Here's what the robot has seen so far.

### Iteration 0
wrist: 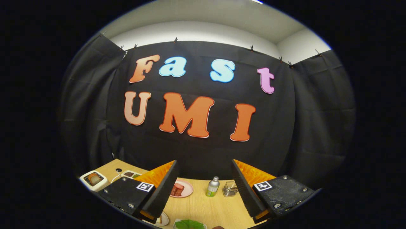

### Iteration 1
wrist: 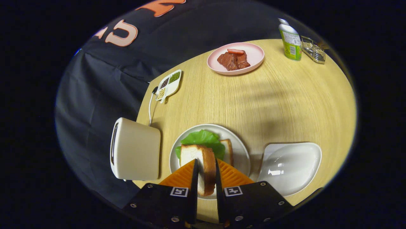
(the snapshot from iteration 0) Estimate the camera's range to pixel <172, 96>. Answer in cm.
72.2 centimeters

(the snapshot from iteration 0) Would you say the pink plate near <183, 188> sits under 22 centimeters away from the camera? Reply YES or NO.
NO

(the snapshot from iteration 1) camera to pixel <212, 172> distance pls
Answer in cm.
11.5 centimeters

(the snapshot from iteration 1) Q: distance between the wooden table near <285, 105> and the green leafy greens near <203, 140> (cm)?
21.2 centimeters

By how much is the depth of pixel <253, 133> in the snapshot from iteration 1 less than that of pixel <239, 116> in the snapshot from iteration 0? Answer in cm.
52.6 centimeters

